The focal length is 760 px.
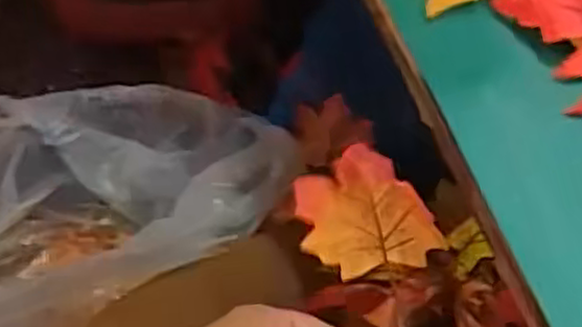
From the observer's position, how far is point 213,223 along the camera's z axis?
636 millimetres

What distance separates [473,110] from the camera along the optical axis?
41.7 centimetres

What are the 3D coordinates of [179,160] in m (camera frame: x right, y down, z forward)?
(-0.113, -0.005, 0.817)

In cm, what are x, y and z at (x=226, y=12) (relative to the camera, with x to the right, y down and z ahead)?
(-10.0, -24.3, 122.0)

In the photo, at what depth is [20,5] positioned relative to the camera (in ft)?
4.223

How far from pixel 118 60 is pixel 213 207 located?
71.9 cm

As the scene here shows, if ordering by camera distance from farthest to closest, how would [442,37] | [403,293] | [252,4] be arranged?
[252,4] > [403,293] > [442,37]

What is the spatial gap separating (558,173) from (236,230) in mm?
306

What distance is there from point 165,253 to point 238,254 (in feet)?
0.187

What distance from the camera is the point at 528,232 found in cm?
41.4

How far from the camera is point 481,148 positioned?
0.420 m

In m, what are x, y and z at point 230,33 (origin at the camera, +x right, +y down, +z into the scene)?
(-0.094, -0.212, 1.242)

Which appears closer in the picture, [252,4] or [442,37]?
[442,37]

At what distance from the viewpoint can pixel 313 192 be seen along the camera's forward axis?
1.493 feet

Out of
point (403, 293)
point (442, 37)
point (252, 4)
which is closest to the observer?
point (442, 37)

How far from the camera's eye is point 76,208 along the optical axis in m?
0.828

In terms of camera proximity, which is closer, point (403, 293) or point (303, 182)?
point (303, 182)

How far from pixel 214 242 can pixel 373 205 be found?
21.8cm

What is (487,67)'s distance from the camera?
0.413 m

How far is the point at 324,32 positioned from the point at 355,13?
6.4 cm

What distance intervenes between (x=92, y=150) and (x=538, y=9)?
1.857 feet

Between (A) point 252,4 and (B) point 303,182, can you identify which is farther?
(A) point 252,4

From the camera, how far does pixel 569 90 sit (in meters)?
0.397
